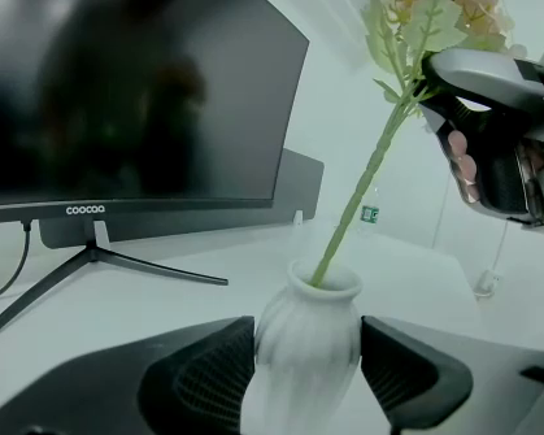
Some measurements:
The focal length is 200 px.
3D distance between the spot at <320, 283> and the white ribbed vase near <304, 346>	29 mm
more remote of the white ribbed vase near <304, 346> and the spot at <292, 122>	the spot at <292, 122>
line length the spot at <425, 239> to the spot at <235, 247>	830 mm
